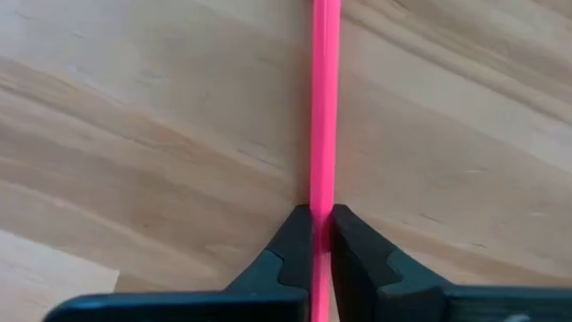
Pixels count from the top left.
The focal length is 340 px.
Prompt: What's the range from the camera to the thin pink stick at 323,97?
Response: 9.6 cm

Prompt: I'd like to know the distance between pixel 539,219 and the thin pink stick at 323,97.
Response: 8.4 cm

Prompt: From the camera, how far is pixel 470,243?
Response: 11.3 cm

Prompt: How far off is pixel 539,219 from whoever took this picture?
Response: 11.1 cm

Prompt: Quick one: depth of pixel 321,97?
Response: 9.6 cm

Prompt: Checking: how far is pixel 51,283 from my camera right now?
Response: 11.6 cm

